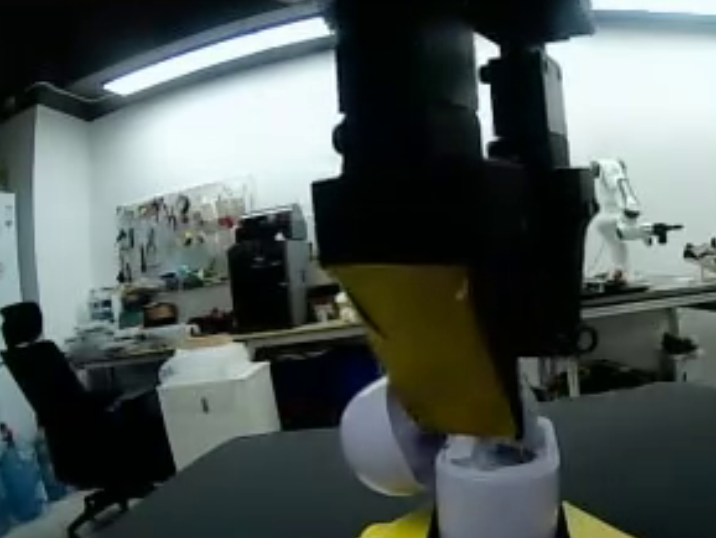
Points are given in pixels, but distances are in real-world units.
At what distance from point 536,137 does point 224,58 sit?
3.399m

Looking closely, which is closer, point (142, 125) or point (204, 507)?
point (204, 507)

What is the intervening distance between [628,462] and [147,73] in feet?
11.433

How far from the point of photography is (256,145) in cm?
341.2

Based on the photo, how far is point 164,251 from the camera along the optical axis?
351.5cm

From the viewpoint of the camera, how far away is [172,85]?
3.638 metres

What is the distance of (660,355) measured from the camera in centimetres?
270.8

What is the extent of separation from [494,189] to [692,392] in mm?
626

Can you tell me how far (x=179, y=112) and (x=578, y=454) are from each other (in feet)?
12.363

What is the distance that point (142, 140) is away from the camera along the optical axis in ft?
12.069

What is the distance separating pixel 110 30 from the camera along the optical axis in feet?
10.378

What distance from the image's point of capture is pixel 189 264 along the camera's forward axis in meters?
3.438

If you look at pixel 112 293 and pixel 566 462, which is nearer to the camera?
pixel 566 462

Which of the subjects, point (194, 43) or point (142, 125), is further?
point (142, 125)

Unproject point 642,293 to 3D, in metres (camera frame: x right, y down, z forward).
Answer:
(1.223, 0.097, 2.023)

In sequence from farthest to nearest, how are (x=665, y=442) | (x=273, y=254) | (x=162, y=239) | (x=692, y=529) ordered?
(x=162, y=239) > (x=273, y=254) > (x=665, y=442) > (x=692, y=529)

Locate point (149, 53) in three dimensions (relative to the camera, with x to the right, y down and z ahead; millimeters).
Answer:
(-1500, -1440, 3170)

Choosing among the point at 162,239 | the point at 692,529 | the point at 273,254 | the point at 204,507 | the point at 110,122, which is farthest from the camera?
the point at 110,122

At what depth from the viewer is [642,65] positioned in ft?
9.332

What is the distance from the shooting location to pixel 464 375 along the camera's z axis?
0.300 ft

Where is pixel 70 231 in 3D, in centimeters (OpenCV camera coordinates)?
(-220.8, -31.2, 352.7)

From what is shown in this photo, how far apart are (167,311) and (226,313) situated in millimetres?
464

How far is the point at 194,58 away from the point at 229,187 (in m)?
0.882
